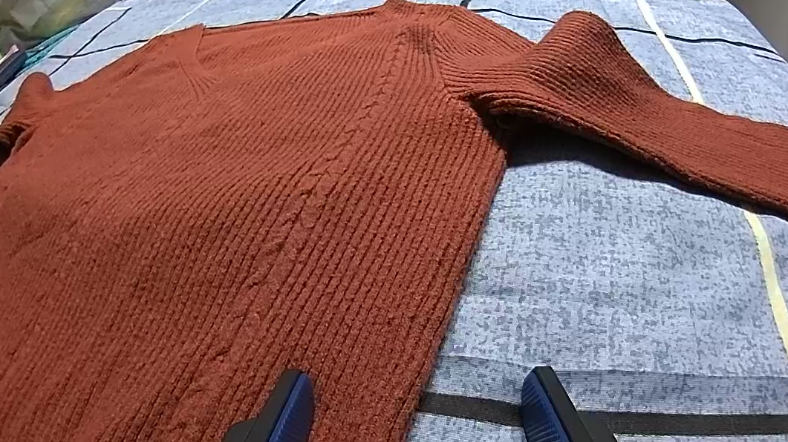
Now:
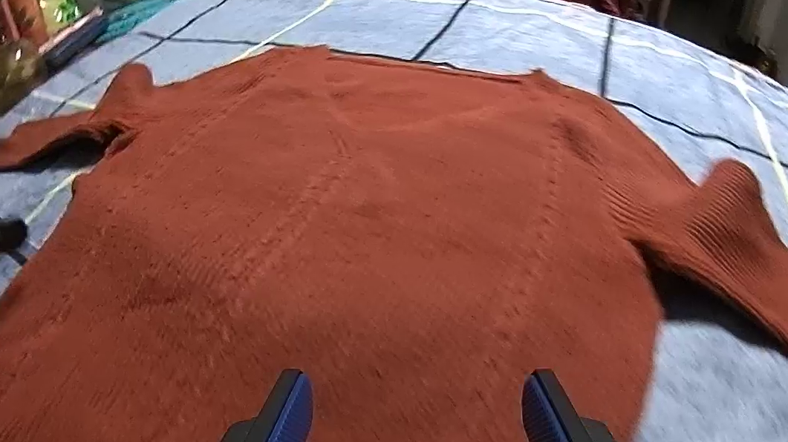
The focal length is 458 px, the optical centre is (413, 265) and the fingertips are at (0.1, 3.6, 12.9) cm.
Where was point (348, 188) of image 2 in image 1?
[197, 121]
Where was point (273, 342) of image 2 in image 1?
[107, 243]
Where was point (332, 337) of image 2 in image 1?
[153, 226]
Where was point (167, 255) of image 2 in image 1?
[40, 203]
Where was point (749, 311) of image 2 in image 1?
[618, 142]
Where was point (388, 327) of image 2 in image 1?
[203, 208]
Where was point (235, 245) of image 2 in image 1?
[94, 180]
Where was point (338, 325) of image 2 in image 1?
[159, 216]
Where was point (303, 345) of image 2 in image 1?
[129, 238]
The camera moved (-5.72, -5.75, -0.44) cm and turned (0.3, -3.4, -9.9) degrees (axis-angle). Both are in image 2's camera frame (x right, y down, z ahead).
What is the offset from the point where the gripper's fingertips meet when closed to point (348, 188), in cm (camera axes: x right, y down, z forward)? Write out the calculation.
Same point in image 1: (197, 121)
Lens distortion: too large to triangulate
Depth: about 23.8 cm
Right of the camera: about -3.5 cm
Down from the camera: about -4.1 cm
From the fingertips = (right, down, depth) - fingertips = (-3.5, -4.1, 23.8) - (0.1, 3.6, 12.9) = (-3.6, -7.7, 10.9) cm
Would closing now pinch that exact spot? no
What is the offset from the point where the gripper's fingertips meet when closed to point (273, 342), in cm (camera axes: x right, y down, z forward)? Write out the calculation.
Same point in image 1: (107, 243)
Lens distortion: too large to triangulate
Depth: about 16.6 cm
Right of the camera: about -5.3 cm
Down from the camera: about 2.9 cm
From the fingertips = (right, down, depth) - fingertips = (-5.3, 2.9, 16.6) - (0.1, 3.6, 12.9) = (-5.4, -0.7, 3.7) cm
Would closing now pinch that exact spot? no
